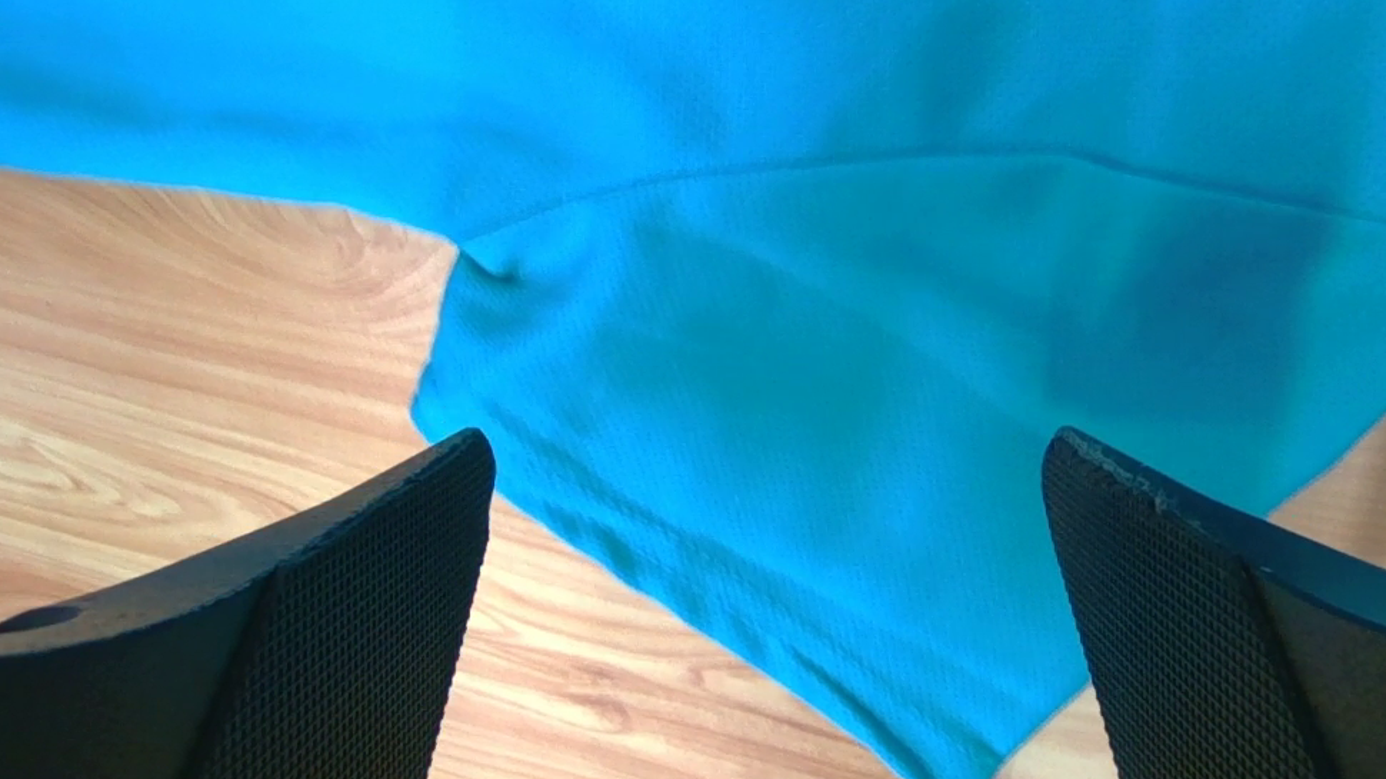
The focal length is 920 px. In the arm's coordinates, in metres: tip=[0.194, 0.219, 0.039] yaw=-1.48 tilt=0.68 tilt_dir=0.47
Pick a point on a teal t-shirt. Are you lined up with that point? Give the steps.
Teal t-shirt: pixel (943, 140)
Going straight down, the gripper lands at: (818, 394)
Offset right in the picture ≈ 0.021 m
Offset up in the picture ≈ 0.047 m
Picture right, in the arm's axes = (cos(yaw), sin(yaw)) = (cos(-1.48), sin(-1.48)) = (0.091, -0.996)
Picture up, in the arm's axes = (-sin(yaw), cos(yaw)) = (0.996, 0.091)
Move = offset right × picture right + offset up × picture up = 0.021 × (0.091, -0.996) + 0.047 × (0.996, 0.091) = (0.049, -0.017) m
Target = tip + move = (0.194, 0.219) + (0.049, -0.017) = (0.243, 0.202) m
Length of the move = √(0.049² + (-0.017)²) = 0.052 m
Lined up (within 0.02 m)? 0.052 ≥ 0.02, so no
